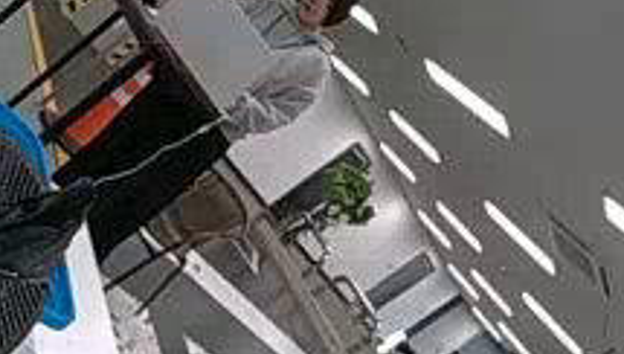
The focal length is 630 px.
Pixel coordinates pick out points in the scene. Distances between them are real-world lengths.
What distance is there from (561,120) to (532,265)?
10.210 ft

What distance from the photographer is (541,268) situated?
23.839 feet

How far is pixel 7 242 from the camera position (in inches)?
7.58

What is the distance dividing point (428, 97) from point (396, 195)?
162.2 cm

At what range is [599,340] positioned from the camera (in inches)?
277.06

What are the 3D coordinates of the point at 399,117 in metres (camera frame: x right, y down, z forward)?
(1.093, -0.747, 8.383)

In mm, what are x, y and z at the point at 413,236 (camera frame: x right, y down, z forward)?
(1318, 801, 8463)

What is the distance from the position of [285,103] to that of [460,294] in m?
6.795

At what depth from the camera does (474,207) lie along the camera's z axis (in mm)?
7730

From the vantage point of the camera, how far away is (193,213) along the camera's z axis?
8.960 feet

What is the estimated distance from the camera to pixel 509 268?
785.0 cm

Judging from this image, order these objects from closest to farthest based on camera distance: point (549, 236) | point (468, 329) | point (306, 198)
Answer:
point (549, 236) → point (306, 198) → point (468, 329)

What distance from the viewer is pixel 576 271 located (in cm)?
640.7

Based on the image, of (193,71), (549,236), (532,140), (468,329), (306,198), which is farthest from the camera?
(468,329)

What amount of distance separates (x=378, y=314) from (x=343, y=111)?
263.2 cm

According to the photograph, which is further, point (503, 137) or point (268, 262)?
point (268, 262)

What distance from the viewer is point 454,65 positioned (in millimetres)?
6002

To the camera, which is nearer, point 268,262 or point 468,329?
point 268,262

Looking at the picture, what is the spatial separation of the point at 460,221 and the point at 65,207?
8.204m

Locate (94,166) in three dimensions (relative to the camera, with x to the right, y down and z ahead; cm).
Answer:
(-75.3, -3.6, 212.8)

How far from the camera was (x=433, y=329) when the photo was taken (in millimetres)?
8376

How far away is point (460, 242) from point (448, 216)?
405 mm
